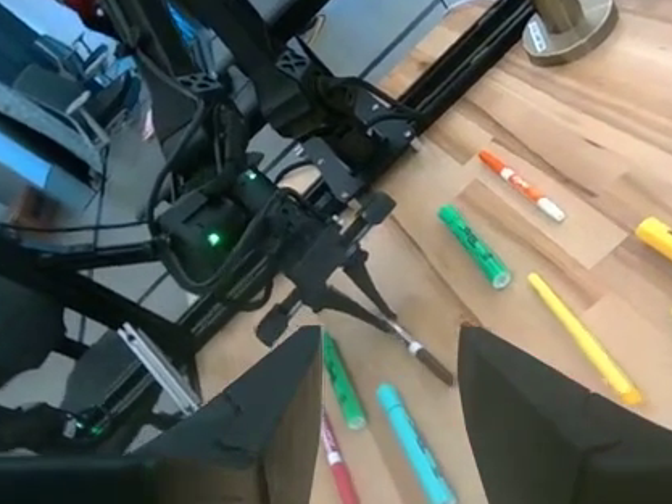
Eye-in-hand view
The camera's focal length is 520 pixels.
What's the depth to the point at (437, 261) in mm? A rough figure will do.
523
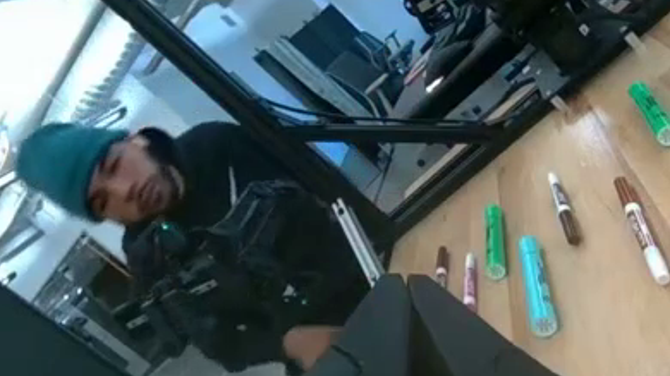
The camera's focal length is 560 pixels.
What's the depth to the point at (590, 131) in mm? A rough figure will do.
573
